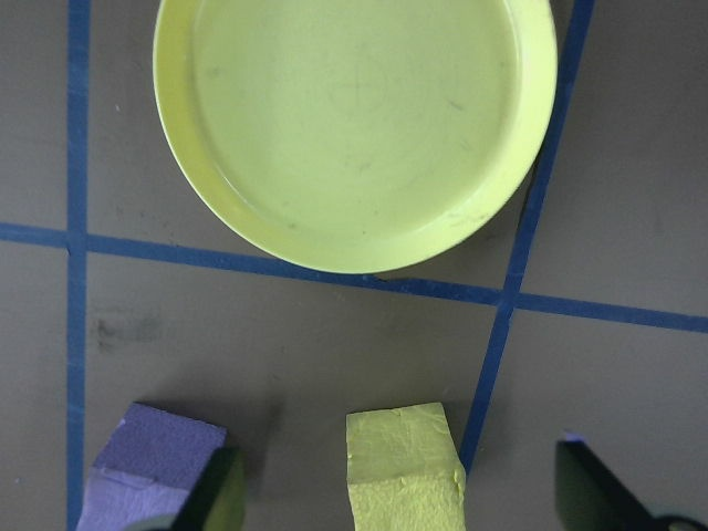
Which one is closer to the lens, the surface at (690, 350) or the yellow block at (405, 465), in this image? the yellow block at (405, 465)
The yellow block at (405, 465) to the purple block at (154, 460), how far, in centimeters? 13.0 centimeters
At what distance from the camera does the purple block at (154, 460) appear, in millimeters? 264 millimeters
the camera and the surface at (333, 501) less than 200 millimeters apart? no
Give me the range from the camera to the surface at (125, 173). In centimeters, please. 26.2 centimeters
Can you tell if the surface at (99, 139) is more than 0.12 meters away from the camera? yes
